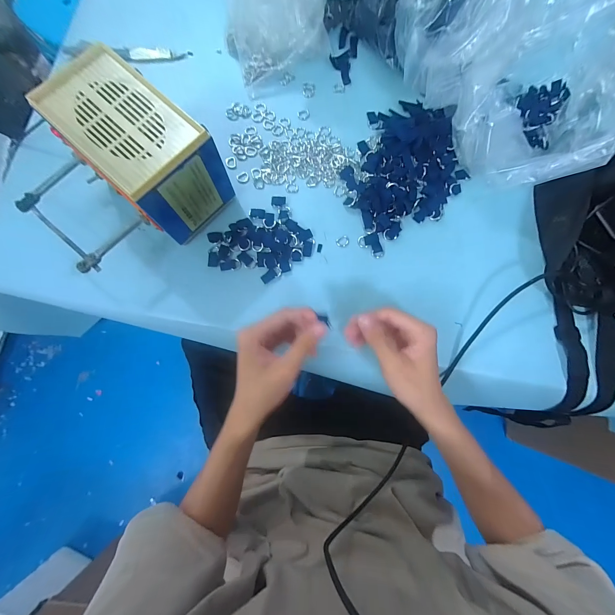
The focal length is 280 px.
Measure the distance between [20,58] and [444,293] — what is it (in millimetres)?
1832

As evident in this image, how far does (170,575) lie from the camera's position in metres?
0.27

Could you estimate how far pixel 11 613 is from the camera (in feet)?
2.71

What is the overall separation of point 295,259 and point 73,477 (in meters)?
1.28

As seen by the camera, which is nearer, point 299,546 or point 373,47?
point 299,546

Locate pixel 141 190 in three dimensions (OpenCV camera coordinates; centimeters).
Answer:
(-16.9, -12.0, 28.5)

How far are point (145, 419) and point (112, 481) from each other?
0.23 metres

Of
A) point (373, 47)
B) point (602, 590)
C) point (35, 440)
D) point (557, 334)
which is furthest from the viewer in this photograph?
point (35, 440)

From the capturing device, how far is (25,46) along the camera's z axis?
1.10 meters

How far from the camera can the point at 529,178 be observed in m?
0.36

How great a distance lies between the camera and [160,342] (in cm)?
113.2

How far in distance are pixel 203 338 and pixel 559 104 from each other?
0.65 m

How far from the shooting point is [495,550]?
331 mm

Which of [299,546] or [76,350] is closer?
[299,546]

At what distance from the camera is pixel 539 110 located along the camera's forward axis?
1.430 feet

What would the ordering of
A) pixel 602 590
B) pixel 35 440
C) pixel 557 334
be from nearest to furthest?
pixel 602 590
pixel 557 334
pixel 35 440

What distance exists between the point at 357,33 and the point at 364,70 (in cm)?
7.9

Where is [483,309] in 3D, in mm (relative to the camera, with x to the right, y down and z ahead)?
(240, 3, 382)

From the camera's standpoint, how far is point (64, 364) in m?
1.12

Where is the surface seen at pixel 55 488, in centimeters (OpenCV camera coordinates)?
(-92.9, 66.7, 102.9)

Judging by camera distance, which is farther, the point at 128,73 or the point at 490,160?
the point at 490,160

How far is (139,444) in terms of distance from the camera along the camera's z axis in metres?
1.11

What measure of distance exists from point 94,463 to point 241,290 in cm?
114.5
